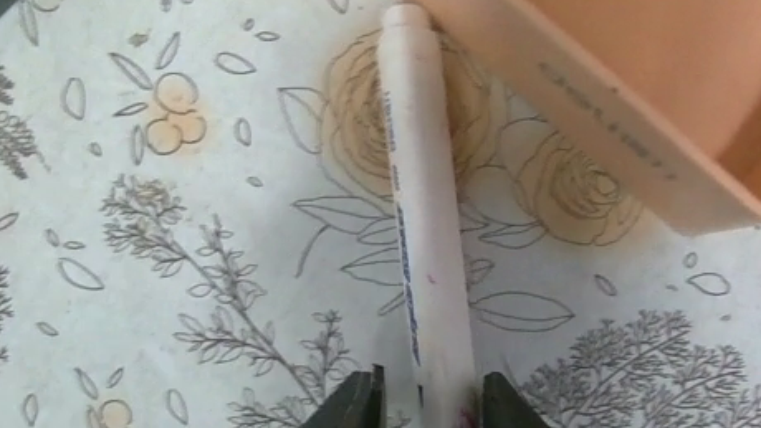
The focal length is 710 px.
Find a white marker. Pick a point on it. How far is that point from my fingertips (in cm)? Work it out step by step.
Where the fingertips would meet: pixel (429, 379), depth ~ 14.9 cm
White marker: pixel (409, 47), depth ~ 14.5 cm
Ahead = object depth - fingertip depth = 14.5 - 14.9 = -0.4 cm
Right of the fingertips ~ -0.4 cm
Down from the fingertips ~ -6.8 cm
Straight-line distance = sqrt(ahead**2 + right**2 + down**2) = sqrt((-0.4)**2 + (-0.4)**2 + (-6.8)**2) = 6.8 cm
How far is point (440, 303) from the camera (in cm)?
14.2
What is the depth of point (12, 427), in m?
0.157
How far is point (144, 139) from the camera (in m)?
0.155
